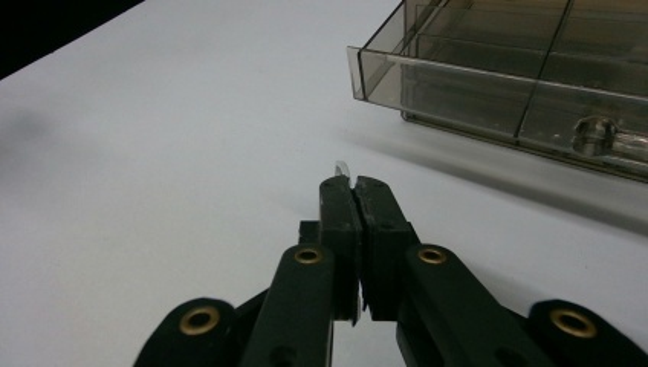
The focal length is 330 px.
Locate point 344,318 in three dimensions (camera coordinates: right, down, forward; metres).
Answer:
(0.005, 0.033, 0.082)

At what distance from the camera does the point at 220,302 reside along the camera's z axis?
0.063 m

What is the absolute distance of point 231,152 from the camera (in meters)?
0.268

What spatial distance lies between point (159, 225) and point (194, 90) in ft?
0.537

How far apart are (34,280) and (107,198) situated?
0.230 ft

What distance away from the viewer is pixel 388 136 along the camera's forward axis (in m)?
0.249

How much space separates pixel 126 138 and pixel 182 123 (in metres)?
0.054

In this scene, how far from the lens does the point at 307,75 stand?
321 mm

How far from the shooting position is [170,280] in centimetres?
20.2

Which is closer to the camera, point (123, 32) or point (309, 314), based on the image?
point (309, 314)

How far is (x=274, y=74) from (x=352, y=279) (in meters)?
0.291

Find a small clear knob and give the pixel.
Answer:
[593,133]

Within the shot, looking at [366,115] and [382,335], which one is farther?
[366,115]

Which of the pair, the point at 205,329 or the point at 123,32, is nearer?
the point at 205,329

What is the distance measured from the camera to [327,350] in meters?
0.050

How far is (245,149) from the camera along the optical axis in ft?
0.880

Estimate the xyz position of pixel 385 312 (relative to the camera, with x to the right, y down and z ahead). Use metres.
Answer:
(0.015, 0.031, 0.079)

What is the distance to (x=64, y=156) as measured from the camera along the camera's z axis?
0.992ft
